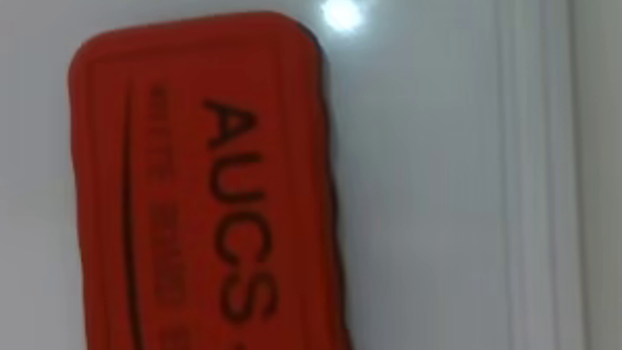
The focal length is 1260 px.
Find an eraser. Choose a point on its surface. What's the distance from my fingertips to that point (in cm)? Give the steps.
Where the fingertips would meet: pixel (411, 314), depth ~ 12.0 cm
Eraser: pixel (211, 257), depth ~ 28.0 cm
Forward = object depth - fingertip depth = 28.0 - 12.0 = 16.0 cm
Right of the fingertips ~ -4.1 cm
Down from the fingertips ~ 2.7 cm
Total distance = sqrt(forward**2 + right**2 + down**2) = sqrt(16.0**2 + (-4.1)**2 + 2.7**2) = 16.7 cm
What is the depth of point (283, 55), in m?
0.289
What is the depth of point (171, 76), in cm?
28.7
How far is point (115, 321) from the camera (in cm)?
28.0
